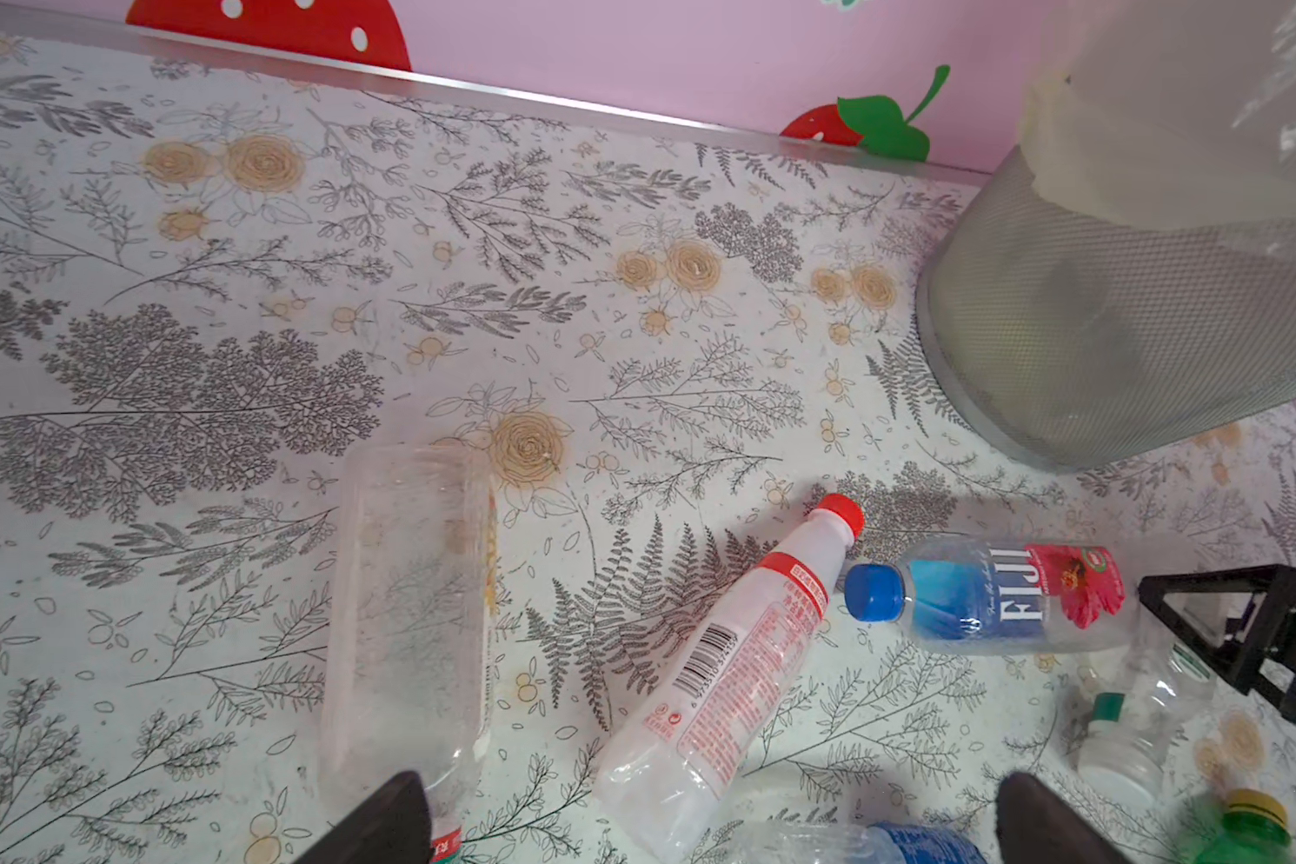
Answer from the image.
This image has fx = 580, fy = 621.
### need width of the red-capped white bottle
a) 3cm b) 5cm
b)

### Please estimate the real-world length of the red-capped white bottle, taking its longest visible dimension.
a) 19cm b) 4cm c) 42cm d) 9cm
a)

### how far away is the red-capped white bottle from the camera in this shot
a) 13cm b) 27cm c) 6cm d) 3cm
b)

